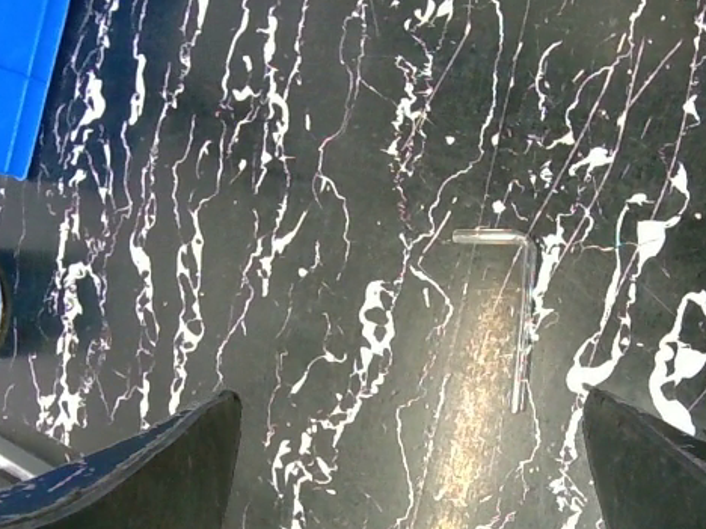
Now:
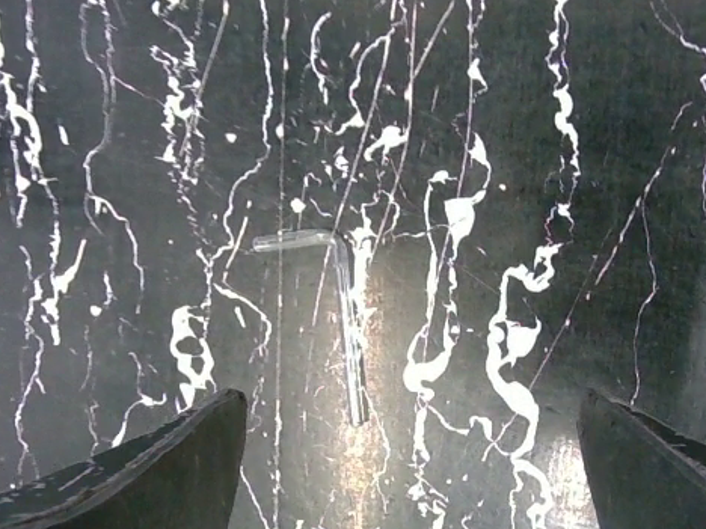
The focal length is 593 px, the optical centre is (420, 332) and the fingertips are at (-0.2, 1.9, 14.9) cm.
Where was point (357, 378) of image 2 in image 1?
[522, 370]
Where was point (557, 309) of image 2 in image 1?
out of view
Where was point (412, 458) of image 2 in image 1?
[560, 454]
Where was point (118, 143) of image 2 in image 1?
[351, 134]
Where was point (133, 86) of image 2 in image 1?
[374, 87]
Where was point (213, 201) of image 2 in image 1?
[423, 193]
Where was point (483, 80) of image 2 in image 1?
[697, 115]
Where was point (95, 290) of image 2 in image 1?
[306, 254]
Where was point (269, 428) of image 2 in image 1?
[432, 401]
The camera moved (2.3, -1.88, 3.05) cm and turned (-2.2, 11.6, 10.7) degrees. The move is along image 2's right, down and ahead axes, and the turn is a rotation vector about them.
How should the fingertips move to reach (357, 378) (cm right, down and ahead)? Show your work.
Match in image 1: (522, 370)
Lens distortion: small
With the camera's turn undone = (522, 370) rotated by (2.2, -11.6, -10.7) degrees = (405, 339)
Disparity in x = 405 − 357 = 48 px
Pixels from centre = 405 − 420 = -15 px
Depth = (focal length × move right − pixels from centre × move ahead) / disparity = (593 × 2.3 − (-15) × 3.05) / 48 = (1363.9 − (-45.75)) / 48 = 1409.65 / 48 = 29.4 cm
Right of the camera = (x − centre x) × depth / focal length = (357 − 420) × 29.4 / 593 = -3.1 cm
Down from the camera = (y − centre y) × depth / focal length = (378 − 332) × 29.4 / 593 = 2.3 cm
Offset = (right, down, depth) − fingertips = (-3.1, 2.3, 29.4) − (-0.2, 1.9, 14.9) = (-2.9, 0.4, 14.5) cm
Between the fingers? no
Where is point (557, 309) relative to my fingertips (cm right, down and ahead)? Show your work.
Match in image 1: out of view, so can't triangulate
Depth by eye ≈ 26.1 cm
Right of the camera = (x − centre x) × depth / focal length = (557 − 420) × 26.1 / 593 = 6.0 cm
Down from the camera = (y − centre y) × depth / focal length = (309 − 332) × 26.1 / 593 = -1.0 cm
Offset = (right, down, depth) − fingertips = (6.0, -1.0, 26.1) − (-0.2, 1.9, 14.9) = (6.2, -2.9, 11.2) cm
Between the fingers? no
